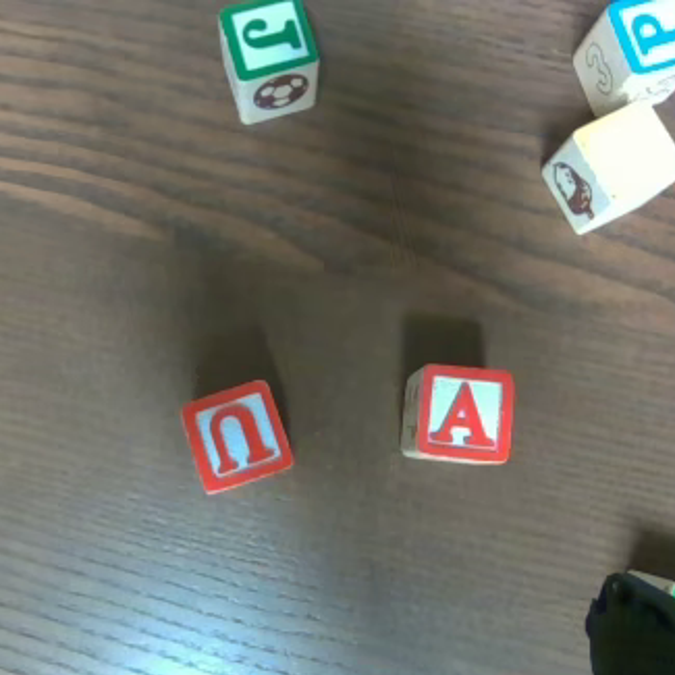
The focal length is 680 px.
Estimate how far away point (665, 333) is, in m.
0.25
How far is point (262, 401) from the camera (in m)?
0.22
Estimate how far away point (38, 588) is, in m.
0.24
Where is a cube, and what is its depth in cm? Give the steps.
Position in the image: (615, 165)
Edges: (589, 125), (636, 206)
Apparent span = sqrt((636 - 589)**2 + (206 - 125)**2) = 94 px
Real span ~ 3.2 cm
Distance = focal length * real span / apparent span = 680 * 3.2 / 94 = 23.1 cm
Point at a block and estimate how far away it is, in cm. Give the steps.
Position in the image: (268, 48)
Edges: (227, 68), (316, 46)
Apparent span = sqrt((316 - 227)**2 + (68 - 46)**2) = 92 px
Real span ~ 3.2 cm
Distance = focal length * real span / apparent span = 680 * 3.2 / 92 = 23.7 cm
